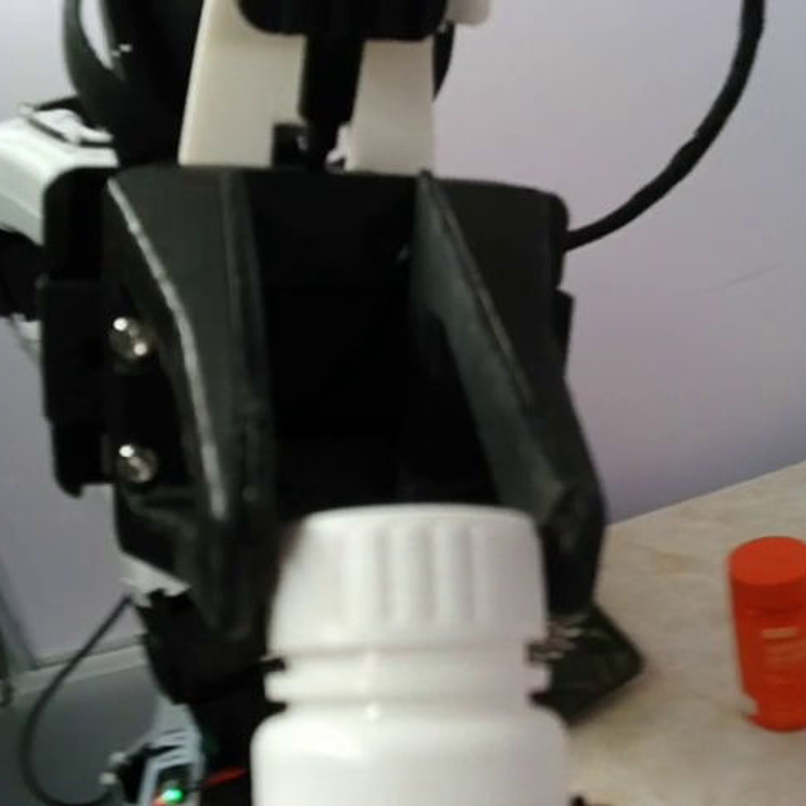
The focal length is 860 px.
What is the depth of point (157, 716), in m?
0.657
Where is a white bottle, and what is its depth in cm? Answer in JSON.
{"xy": [407, 620], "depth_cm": 7.4}
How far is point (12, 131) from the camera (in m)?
0.414
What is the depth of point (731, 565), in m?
0.463
